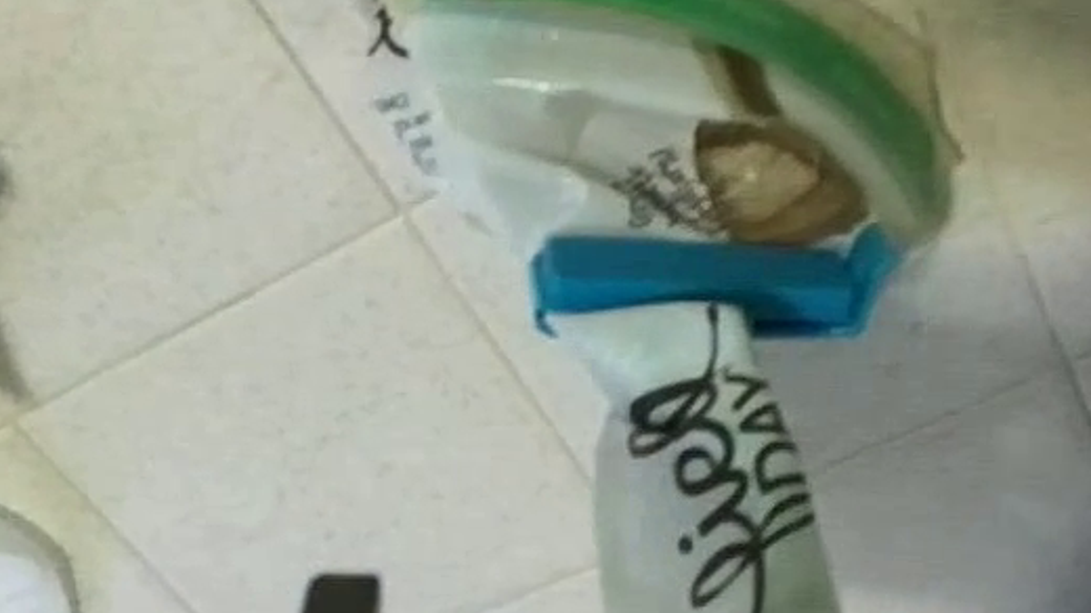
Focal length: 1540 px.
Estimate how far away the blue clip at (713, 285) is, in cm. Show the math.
Physical size ≈ 6.0 cm
Endpoints: (534, 291), (886, 281)
Apparent size = sqrt((886 - 534)^2 + (291 - 281)^2) = 352 px
Distance from the camera = focal length * physical size / apparent size = 1540 * 6.0 / 352 = 26.2 cm
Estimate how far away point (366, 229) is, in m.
0.328
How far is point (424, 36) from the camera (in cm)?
25.9
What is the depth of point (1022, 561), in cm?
38.6
